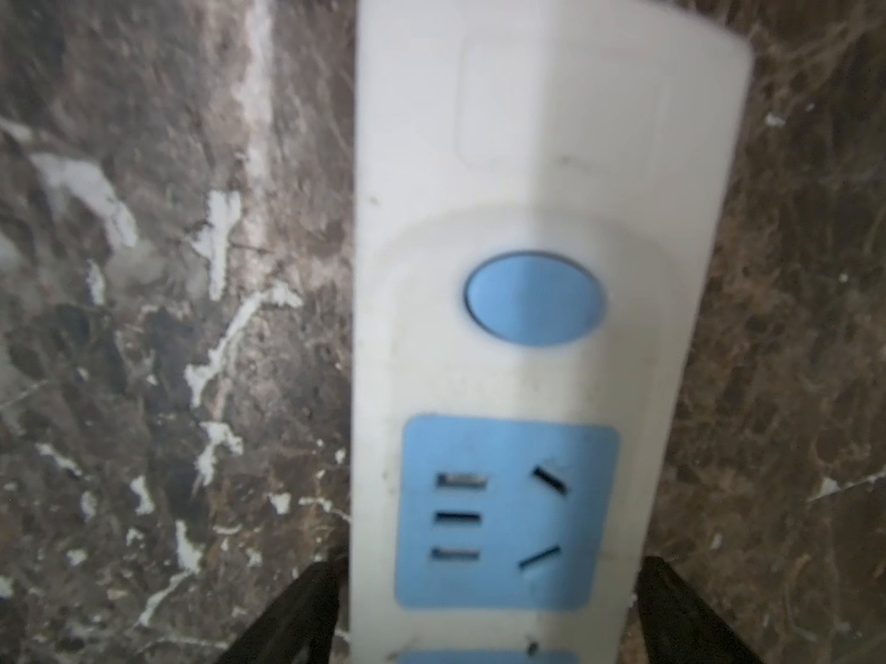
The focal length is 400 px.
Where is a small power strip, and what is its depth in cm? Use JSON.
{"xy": [538, 154], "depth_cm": 5.2}
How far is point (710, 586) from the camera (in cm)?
11.0
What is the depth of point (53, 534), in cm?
9.0
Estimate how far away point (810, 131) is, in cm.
8.1
